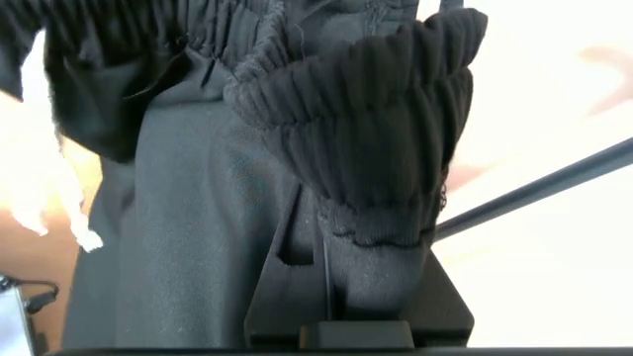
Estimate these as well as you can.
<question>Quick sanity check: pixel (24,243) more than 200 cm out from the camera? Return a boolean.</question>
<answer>false</answer>
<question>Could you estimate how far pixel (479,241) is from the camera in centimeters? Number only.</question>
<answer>62.5</answer>
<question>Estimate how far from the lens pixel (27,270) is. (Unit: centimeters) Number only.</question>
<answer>84.7</answer>
